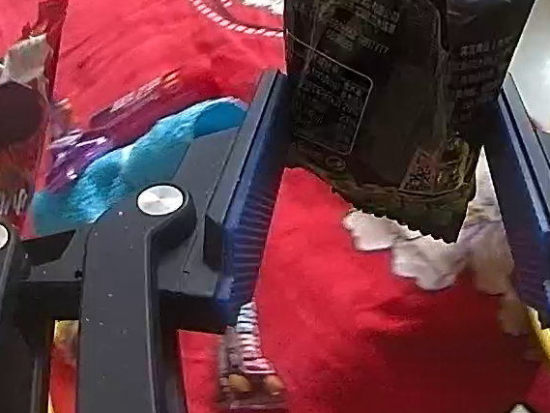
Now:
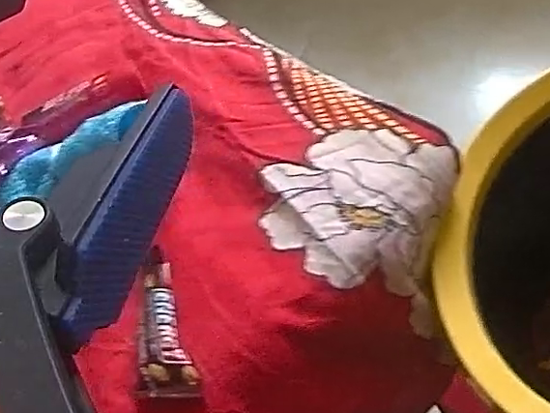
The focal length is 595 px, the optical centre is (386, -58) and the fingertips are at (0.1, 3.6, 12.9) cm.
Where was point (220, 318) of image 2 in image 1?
[305, 325]
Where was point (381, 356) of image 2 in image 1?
[467, 356]
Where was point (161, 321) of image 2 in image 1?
[242, 330]
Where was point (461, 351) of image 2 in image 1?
[548, 346]
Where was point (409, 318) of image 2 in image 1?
[498, 316]
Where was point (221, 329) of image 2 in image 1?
[307, 336]
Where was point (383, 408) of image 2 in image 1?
[467, 409]
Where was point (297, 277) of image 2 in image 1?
[385, 279]
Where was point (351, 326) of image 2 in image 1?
[439, 328]
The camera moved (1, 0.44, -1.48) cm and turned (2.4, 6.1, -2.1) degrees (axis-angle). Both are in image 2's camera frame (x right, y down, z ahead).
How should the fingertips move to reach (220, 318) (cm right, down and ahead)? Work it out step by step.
In image 1: (305, 325)
Lens distortion: too large to triangulate
Depth ≈ 22.3 cm
Right of the camera ≈ -7.5 cm
Down from the camera ≈ 17.1 cm
From the fingertips = (right, down, depth) - fingertips = (-7.5, 17.1, 22.3) - (0.1, 3.6, 12.9) = (-7.6, 13.5, 9.4) cm
Between the fingers? no
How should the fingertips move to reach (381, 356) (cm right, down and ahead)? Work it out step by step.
In image 1: (467, 356)
Lens distortion: too large to triangulate
Depth ≈ 23.7 cm
Right of the camera ≈ -0.3 cm
Down from the camera ≈ 20.0 cm
From the fingertips = (right, down, depth) - fingertips = (-0.3, 20.0, 23.7) - (0.1, 3.6, 12.9) = (-0.4, 16.4, 10.8) cm
Between the fingers? no
